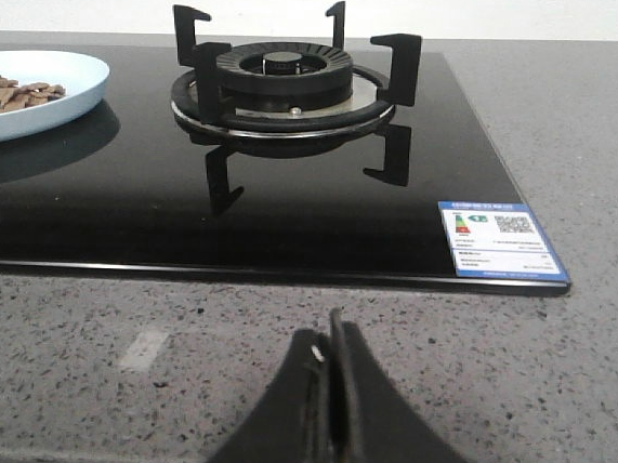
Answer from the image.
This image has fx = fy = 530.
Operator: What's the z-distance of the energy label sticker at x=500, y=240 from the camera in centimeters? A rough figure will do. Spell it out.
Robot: Twenty-five centimetres.
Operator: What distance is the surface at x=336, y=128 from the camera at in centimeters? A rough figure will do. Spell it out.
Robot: Thirty-six centimetres.
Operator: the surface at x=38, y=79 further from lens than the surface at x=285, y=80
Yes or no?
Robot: Yes.
